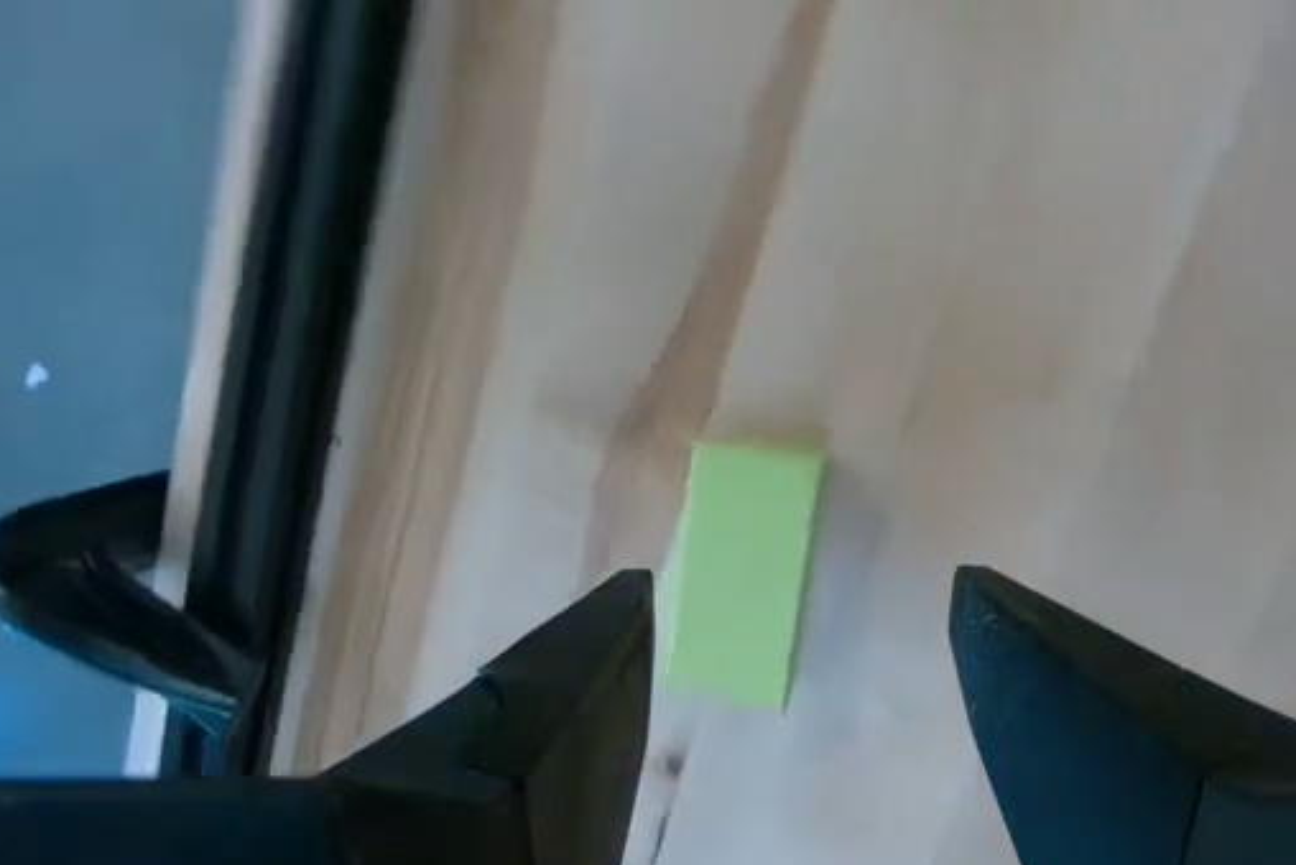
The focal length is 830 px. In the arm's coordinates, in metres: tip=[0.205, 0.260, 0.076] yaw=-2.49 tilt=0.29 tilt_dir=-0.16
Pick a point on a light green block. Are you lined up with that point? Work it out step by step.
Light green block: pixel (751, 567)
Where the gripper would land: (858, 494)
Gap right in the image: about -0.026 m
Gap up in the image: about -0.017 m
Image right, in the arm's axes = (cos(yaw), sin(yaw)) = (cos(-2.49), sin(-2.49)) = (-0.795, -0.606)
Image up, in the arm's axes = (-sin(yaw), cos(yaw)) = (0.606, -0.795)
Move = gap right * image right + gap up * image up = -0.026 * (-0.795, -0.606) + (-0.017) * (0.606, -0.795) = (0.010, 0.029) m
New position = tip + move = (0.205, 0.260) + (0.010, 0.029) = (0.215, 0.289) m
Length of the move = sqrt(0.010^2 + 0.029^2) = 0.031 m
Lined up (within 0.02 m)? 0.031 >= 0.02, so no
